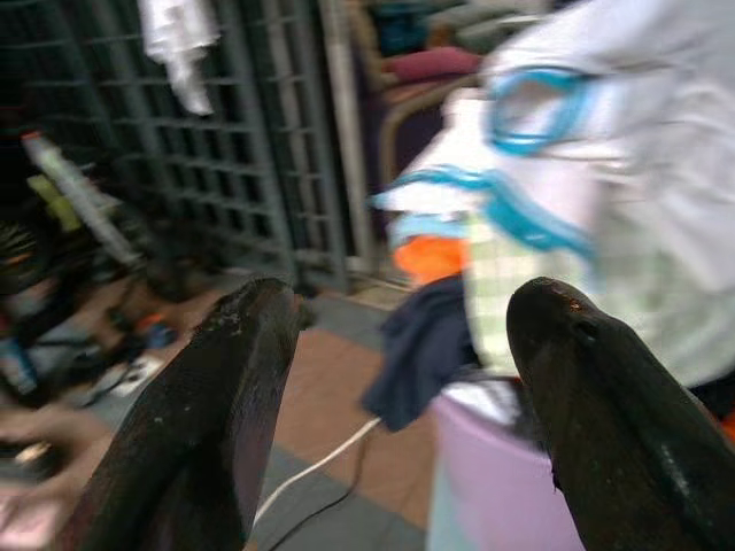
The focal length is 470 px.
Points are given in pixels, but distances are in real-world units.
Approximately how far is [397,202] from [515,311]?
0.32 meters

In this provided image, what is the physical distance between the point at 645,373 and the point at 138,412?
70 millimetres

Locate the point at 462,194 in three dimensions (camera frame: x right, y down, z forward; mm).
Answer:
(69, -60, 354)

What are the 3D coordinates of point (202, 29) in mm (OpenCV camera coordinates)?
(-427, -622, 1179)

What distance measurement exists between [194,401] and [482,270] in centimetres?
29.8

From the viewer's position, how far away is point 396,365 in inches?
16.82

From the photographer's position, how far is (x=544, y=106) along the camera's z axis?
0.936ft

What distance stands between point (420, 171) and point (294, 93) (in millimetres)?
916

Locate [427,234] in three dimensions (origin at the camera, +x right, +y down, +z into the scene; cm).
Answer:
(4.9, -3.4, 40.3)

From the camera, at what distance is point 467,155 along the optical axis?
0.35m

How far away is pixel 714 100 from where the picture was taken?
298 mm

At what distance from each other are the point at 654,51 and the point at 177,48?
125.7cm

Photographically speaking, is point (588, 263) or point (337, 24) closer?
point (588, 263)

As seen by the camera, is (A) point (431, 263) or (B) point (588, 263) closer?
(B) point (588, 263)

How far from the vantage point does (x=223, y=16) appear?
3.734ft

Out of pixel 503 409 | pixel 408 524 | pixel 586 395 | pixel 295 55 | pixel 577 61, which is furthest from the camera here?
pixel 295 55

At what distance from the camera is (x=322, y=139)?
121.2 centimetres

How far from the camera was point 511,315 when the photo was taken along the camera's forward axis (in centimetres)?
10.7

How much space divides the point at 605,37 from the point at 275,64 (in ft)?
3.51

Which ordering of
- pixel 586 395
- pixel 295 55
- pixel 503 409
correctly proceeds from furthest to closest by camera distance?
pixel 295 55
pixel 503 409
pixel 586 395

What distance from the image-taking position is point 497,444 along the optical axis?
39.0 cm

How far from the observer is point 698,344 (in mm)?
296

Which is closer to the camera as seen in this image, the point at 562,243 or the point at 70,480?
the point at 562,243
